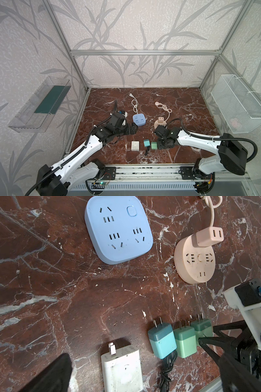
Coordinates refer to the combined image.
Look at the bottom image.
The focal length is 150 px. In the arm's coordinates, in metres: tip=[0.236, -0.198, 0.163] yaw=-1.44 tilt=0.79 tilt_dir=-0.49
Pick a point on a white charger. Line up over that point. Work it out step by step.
White charger: at (122, 373)
Spot straight below the gripper: (95, 329)
Gap right in the image ~ 0.034 m
Gap up in the image ~ -0.056 m
Image right, in the arm's axes = (cos(yaw), sin(yaw)) = (cos(-1.44), sin(-1.44)) = (0.130, -0.991)
Image up, in the arm's axes = (-sin(yaw), cos(yaw)) = (0.991, 0.130)
Move = gap right * image right + gap up * image up = 0.034 * (0.130, -0.991) + (-0.056) * (0.991, 0.130) = (-0.051, -0.041) m
Goal = tip + move = (0.236, -0.198) + (-0.051, -0.041) = (0.185, -0.239) m
Length of the move = sqrt((-0.051)**2 + (-0.041)**2) = 0.065 m
Lined up before the move (within 0.02 m)? 0.065 >= 0.02, so no
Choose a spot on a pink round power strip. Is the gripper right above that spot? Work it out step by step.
Pink round power strip: at (194, 262)
Spot straight below the gripper: (95, 329)
Gap right in the image ~ 0.187 m
Gap up in the image ~ 0.114 m
Image right, in the arm's axes = (cos(yaw), sin(yaw)) = (cos(-1.44), sin(-1.44)) = (0.130, -0.991)
Image up, in the arm's axes = (-sin(yaw), cos(yaw)) = (0.991, 0.130)
Move = gap right * image right + gap up * image up = 0.187 * (0.130, -0.991) + 0.114 * (0.991, 0.130) = (0.137, -0.170) m
Goal = tip + move = (0.236, -0.198) + (0.137, -0.170) = (0.373, -0.368) m
Length of the move = sqrt(0.137**2 + (-0.170)**2) = 0.218 m
Lined up (within 0.02 m)? 0.218 >= 0.02, so no
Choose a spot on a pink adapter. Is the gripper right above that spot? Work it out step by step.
Pink adapter: at (209, 236)
Spot straight below the gripper: (95, 329)
Gap right in the image ~ 0.181 m
Gap up in the image ~ 0.150 m
Image right, in the arm's axes = (cos(yaw), sin(yaw)) = (cos(-1.44), sin(-1.44)) = (0.130, -0.991)
Image up, in the arm's axes = (-sin(yaw), cos(yaw)) = (0.991, 0.130)
Move = gap right * image right + gap up * image up = 0.181 * (0.130, -0.991) + 0.150 * (0.991, 0.130) = (0.172, -0.160) m
Goal = tip + move = (0.236, -0.198) + (0.172, -0.160) = (0.408, -0.358) m
Length of the move = sqrt(0.172**2 + (-0.160)**2) = 0.235 m
Lined up (within 0.02 m)? 0.235 >= 0.02, so no
